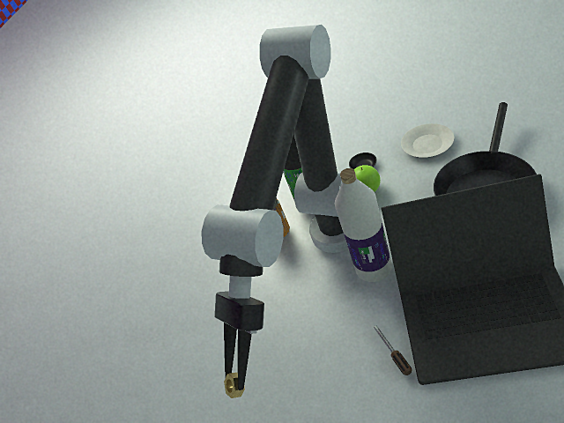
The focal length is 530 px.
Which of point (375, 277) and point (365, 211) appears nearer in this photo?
point (365, 211)

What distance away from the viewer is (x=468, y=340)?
105.7 centimetres

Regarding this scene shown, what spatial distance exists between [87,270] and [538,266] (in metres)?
1.206

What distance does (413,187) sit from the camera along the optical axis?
1.407 metres

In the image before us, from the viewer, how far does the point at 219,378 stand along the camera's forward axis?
3.864ft

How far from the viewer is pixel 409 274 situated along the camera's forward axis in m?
1.166

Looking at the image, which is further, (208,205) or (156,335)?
(208,205)

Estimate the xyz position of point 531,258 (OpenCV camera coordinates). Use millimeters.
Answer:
(531, 100, 1119)

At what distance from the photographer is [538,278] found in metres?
1.105

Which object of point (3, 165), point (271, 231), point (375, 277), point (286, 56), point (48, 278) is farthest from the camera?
point (3, 165)

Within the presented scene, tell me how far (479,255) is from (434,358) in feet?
0.807

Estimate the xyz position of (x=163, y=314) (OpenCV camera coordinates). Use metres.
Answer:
(-0.305, 0.265, 1.356)

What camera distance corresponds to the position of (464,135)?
1487mm

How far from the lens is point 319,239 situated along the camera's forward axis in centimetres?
133.0

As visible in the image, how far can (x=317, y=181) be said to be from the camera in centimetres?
120.9

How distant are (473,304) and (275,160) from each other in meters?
0.524

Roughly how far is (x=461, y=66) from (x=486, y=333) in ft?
3.243
